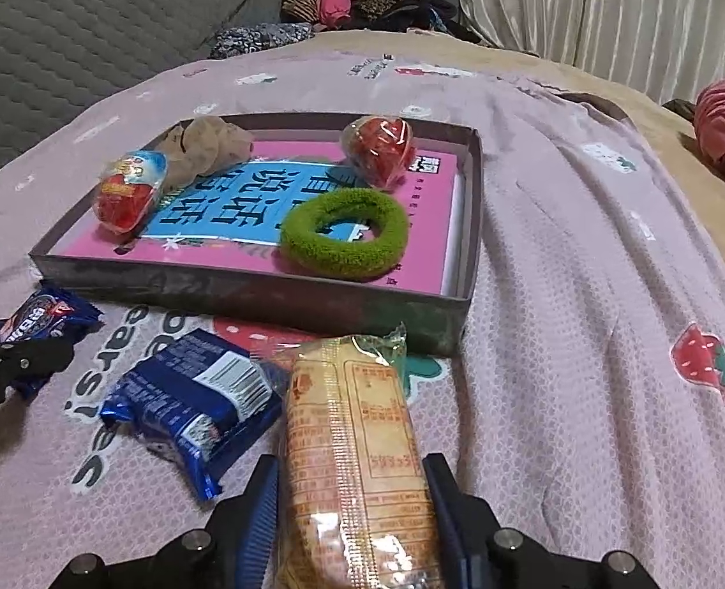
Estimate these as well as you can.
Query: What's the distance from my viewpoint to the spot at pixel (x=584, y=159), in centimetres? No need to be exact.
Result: 35 centimetres.
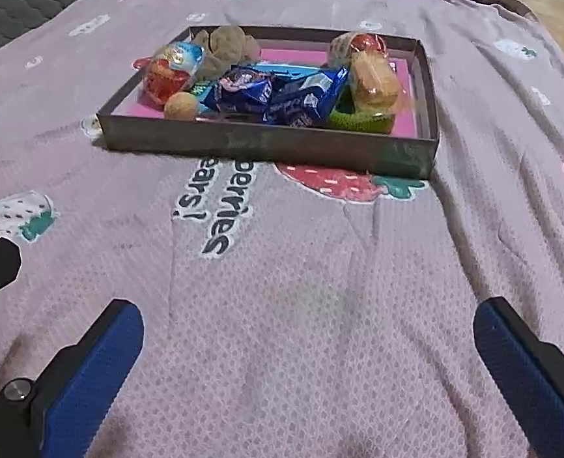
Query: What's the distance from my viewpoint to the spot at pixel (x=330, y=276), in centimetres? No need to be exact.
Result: 23 centimetres.
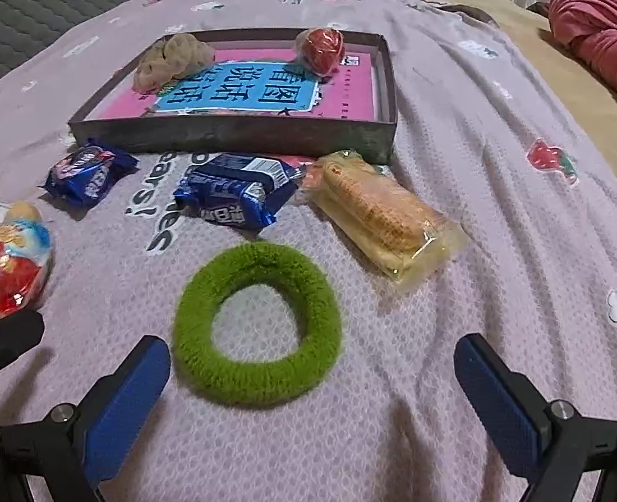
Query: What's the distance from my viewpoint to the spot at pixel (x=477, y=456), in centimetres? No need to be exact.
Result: 12 centimetres.
